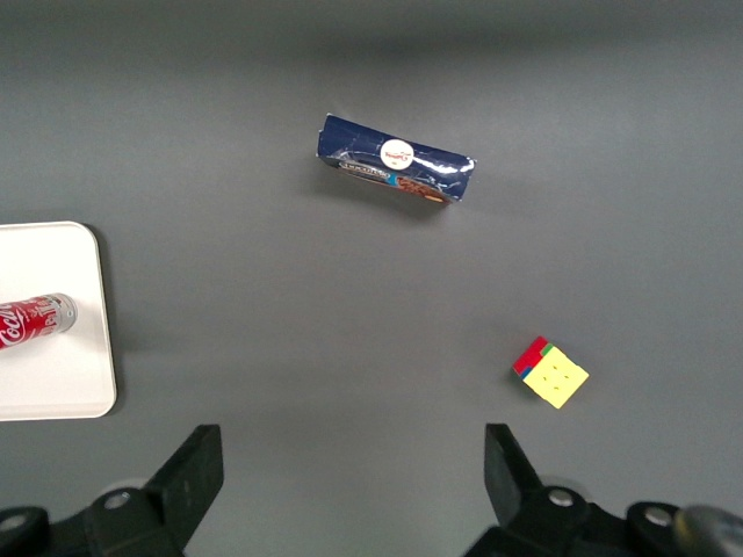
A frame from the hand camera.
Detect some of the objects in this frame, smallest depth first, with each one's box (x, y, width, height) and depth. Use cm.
1. blue snack package: [317, 114, 159, 89], 44.0 cm
2. yellow puzzle cube: [514, 338, 75, 70], 53.0 cm
3. red soda can: [0, 294, 78, 56], 56.3 cm
4. white tray: [0, 222, 116, 198], 60.7 cm

